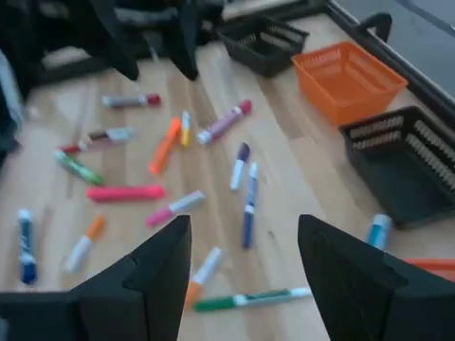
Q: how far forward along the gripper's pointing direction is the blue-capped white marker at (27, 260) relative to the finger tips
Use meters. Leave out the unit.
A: 0.247
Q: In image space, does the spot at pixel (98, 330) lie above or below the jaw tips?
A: below
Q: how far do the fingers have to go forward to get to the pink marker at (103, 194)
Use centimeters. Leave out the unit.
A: 32.3
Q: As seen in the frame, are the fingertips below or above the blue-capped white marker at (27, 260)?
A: above
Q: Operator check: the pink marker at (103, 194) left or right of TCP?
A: left
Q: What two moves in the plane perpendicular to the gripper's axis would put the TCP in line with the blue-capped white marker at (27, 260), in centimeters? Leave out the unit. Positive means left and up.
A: (26.2, -19.9)
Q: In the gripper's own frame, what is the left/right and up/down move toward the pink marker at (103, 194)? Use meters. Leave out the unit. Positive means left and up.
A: (0.177, -0.137)
